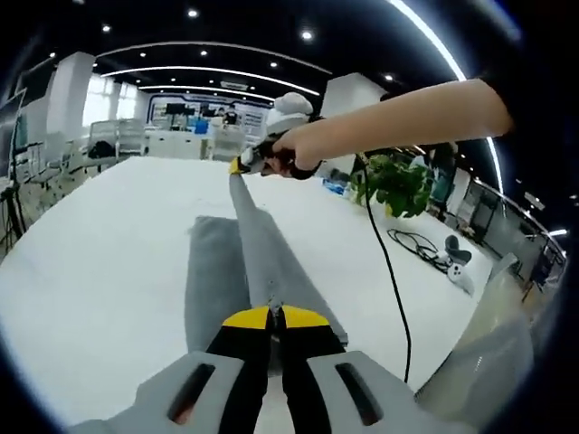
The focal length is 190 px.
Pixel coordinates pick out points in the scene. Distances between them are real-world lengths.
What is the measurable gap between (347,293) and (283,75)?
17.841ft

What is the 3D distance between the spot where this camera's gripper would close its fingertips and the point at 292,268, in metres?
0.227

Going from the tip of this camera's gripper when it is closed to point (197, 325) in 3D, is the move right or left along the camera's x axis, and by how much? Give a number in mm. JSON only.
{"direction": "left", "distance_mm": 103}

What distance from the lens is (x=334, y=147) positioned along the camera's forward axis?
212mm

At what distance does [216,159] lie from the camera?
2.568 metres

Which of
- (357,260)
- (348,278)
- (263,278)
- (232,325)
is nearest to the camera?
(232,325)

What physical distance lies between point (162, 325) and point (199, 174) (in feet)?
2.215

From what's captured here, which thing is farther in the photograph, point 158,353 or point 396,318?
point 396,318

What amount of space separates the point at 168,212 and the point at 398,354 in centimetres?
55.6

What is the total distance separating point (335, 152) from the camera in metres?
0.217

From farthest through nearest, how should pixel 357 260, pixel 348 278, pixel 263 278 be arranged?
1. pixel 357 260
2. pixel 348 278
3. pixel 263 278

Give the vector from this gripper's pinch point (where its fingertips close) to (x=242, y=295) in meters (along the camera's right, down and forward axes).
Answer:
(-0.057, 0.060, 0.138)

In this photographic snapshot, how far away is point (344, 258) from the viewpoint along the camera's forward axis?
42.7 centimetres

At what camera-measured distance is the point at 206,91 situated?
4886mm

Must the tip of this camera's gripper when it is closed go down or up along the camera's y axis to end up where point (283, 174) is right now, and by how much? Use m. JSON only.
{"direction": "up", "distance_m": 0.121}

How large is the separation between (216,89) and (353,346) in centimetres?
680.1

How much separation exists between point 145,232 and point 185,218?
11.1cm

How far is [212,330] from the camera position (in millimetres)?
195

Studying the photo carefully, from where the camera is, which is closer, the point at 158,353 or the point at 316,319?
the point at 316,319

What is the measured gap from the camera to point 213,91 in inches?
194.19

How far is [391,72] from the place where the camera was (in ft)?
7.524

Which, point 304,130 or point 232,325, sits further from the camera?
point 304,130

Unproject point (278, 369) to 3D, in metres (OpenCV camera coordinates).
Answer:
(-0.006, 0.168, 0.167)

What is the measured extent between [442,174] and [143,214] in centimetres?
219.8

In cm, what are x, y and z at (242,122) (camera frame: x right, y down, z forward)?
(-129.4, -309.1, 545.5)

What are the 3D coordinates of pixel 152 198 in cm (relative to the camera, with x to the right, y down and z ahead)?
(-37.3, -6.1, 45.2)

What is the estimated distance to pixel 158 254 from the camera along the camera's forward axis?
0.281 metres
